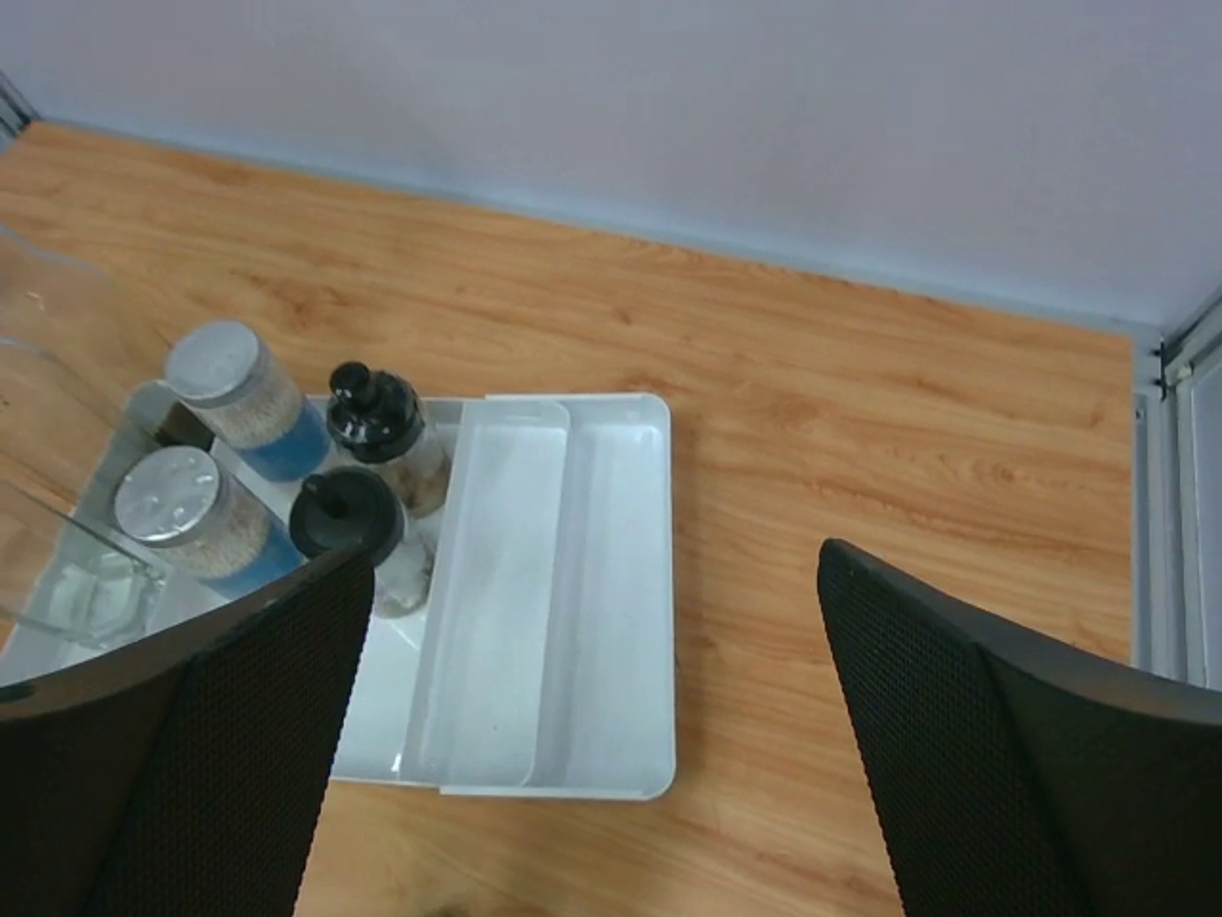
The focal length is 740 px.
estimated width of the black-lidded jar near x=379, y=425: 5.2 cm
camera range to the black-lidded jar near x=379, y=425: 45.1 cm
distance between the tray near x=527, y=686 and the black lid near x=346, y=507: 16.6 cm
